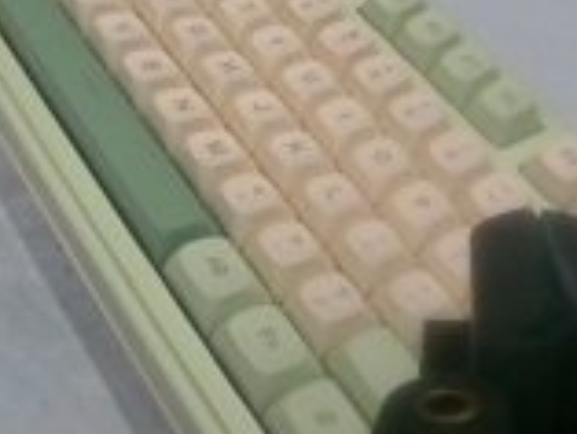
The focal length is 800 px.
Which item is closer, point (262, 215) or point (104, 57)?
point (262, 215)

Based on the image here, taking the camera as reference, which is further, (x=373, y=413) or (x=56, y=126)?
(x=56, y=126)

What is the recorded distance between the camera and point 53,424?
0.653 feet

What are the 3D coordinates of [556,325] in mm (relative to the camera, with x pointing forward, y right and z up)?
(82, 29, -12)

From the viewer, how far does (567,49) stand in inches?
12.90

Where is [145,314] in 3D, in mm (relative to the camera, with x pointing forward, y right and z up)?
(198, -32, -23)

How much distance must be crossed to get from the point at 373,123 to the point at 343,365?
8.0 cm

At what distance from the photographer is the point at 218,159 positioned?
0.721 ft

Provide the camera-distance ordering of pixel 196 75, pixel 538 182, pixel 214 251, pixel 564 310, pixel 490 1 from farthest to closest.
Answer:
pixel 490 1
pixel 196 75
pixel 538 182
pixel 214 251
pixel 564 310

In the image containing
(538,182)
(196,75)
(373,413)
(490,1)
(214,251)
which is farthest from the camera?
(490,1)

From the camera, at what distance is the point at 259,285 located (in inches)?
7.70

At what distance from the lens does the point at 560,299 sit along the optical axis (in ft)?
0.28

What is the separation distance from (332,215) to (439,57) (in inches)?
3.01

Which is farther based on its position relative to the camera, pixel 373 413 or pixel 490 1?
pixel 490 1

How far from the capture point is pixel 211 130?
0.23 meters

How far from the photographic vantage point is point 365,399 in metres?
0.18

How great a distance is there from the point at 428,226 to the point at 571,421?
0.13 m

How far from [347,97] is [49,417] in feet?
0.38

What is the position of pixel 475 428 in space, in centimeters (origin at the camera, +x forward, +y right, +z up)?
(6.8, 1.6, -1.9)

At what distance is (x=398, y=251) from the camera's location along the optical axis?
20.1cm

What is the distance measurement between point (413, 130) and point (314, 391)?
3.47 inches

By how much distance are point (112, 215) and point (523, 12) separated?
0.699 ft

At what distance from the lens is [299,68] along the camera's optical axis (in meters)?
0.25
